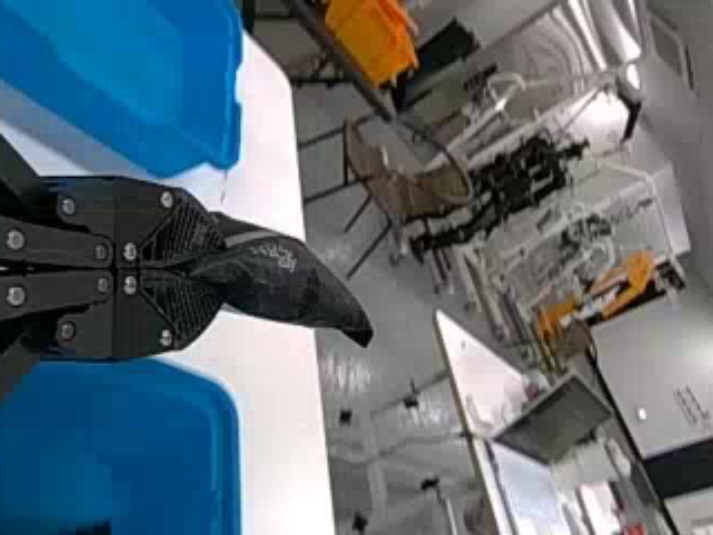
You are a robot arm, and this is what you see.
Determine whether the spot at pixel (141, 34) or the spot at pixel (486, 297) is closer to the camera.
spot at pixel (141, 34)
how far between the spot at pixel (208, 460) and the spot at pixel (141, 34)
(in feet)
1.6
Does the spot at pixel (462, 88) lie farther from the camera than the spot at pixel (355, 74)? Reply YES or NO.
YES
